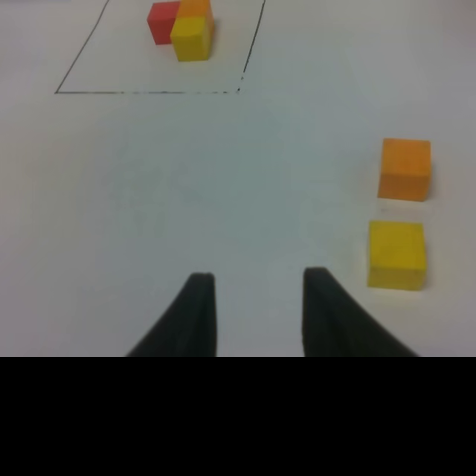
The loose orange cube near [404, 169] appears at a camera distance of 39 centimeters.
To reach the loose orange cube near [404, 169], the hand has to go right.
